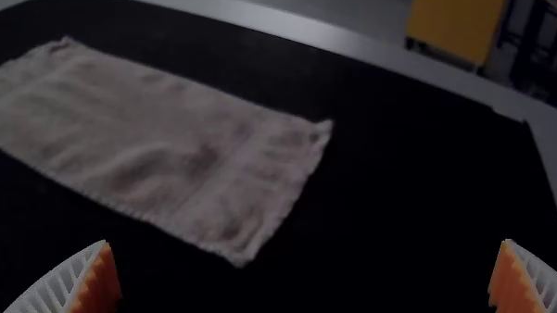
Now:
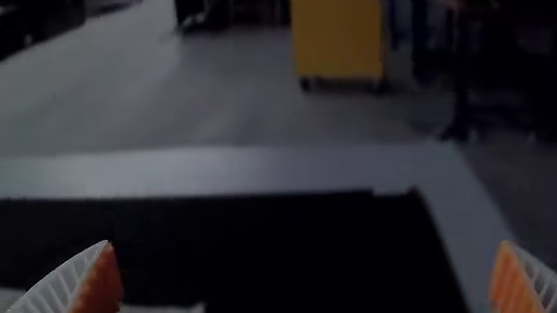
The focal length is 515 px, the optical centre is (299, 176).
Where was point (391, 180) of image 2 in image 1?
[507, 109]
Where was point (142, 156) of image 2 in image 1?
[275, 12]
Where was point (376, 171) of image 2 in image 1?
[495, 98]
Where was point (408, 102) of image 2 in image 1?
hidden
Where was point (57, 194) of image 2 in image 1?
[183, 11]
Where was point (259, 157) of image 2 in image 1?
[390, 49]
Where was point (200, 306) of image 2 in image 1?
[327, 123]
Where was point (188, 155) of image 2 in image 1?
[321, 25]
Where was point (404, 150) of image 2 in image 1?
[519, 95]
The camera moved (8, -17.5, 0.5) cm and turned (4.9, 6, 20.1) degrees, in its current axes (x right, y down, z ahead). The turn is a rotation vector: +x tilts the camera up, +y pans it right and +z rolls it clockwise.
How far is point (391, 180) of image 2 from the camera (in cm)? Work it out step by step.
In image 1: (507, 109)
Lens distortion: too large to triangulate
Depth by eye ≈ 96.1 cm
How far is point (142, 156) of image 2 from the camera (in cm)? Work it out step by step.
In image 1: (275, 12)
Lens distortion: too large to triangulate
Depth by eye ≈ 112.2 cm
